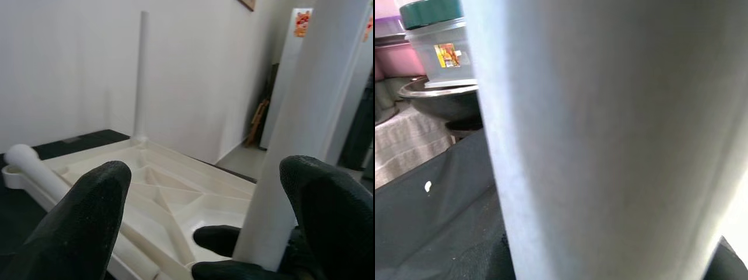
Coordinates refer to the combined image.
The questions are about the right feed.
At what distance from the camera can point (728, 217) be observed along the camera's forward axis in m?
0.063

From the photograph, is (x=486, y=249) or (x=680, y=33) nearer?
(x=680, y=33)

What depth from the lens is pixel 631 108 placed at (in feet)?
0.148

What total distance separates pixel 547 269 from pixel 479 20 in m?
0.062

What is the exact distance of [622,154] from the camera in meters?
0.048

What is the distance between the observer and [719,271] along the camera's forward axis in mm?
65

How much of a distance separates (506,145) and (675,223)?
4.4 cm

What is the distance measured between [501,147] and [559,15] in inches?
1.26

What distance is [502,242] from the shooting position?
0.223ft

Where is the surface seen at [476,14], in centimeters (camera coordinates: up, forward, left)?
(2.5, 4.8, 1.7)

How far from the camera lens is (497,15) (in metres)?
0.045

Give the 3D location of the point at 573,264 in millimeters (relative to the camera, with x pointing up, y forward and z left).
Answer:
(-32, 61, -4)

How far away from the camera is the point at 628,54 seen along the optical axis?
4.2 cm

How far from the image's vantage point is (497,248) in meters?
0.067

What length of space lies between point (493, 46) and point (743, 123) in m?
0.054

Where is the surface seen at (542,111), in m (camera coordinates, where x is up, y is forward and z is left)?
(0.006, 0.048, 0.003)

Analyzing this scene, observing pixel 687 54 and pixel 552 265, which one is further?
pixel 552 265

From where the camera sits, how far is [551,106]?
0.048 meters

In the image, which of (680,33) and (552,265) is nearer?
(680,33)

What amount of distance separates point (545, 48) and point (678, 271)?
6.4 cm

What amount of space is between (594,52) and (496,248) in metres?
0.058
